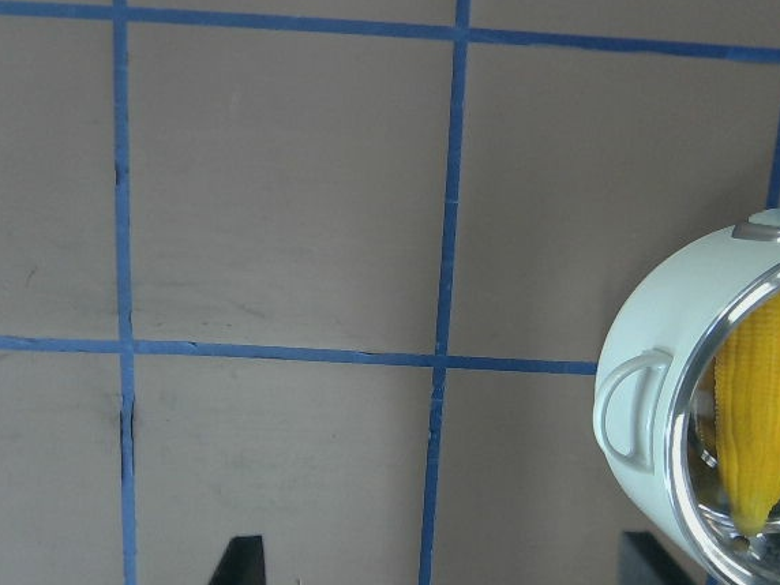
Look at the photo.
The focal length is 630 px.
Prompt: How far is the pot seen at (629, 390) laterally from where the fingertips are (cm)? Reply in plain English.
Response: 13.7 centimetres right, more or less.

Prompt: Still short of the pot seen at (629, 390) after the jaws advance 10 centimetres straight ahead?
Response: yes

